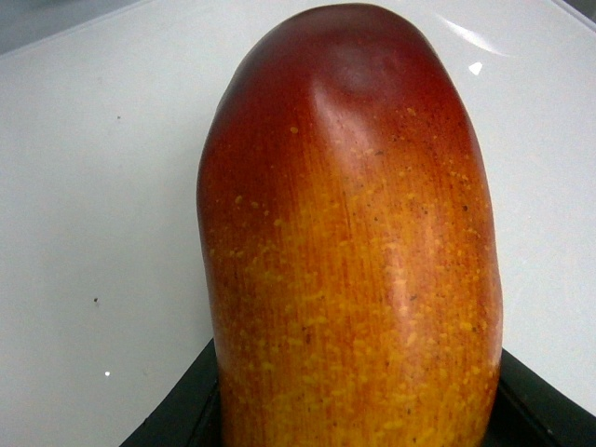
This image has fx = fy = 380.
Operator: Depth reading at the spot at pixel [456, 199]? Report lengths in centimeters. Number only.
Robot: 6.3
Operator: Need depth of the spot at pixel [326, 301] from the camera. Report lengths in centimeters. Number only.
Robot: 5.7
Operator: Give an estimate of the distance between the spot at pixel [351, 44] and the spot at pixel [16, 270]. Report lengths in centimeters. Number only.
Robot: 12.9
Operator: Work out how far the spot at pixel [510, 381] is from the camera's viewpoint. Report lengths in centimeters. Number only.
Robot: 7.1
